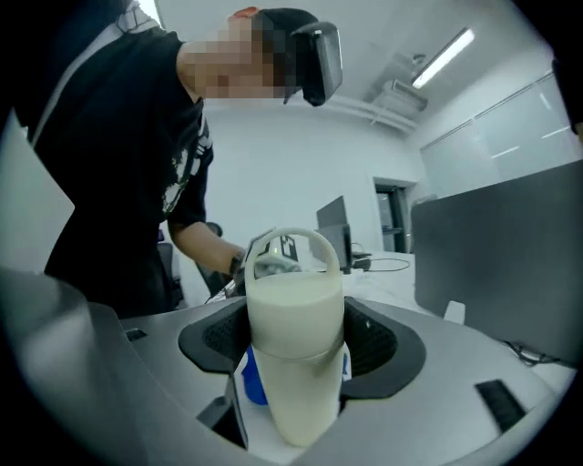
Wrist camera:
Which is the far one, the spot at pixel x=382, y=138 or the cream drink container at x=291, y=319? The spot at pixel x=382, y=138.
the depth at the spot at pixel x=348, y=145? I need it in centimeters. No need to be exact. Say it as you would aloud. One hundred eighty-five centimetres.
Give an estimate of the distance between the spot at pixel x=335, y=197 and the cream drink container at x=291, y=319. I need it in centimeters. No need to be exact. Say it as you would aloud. One hundred eighty-three centimetres.
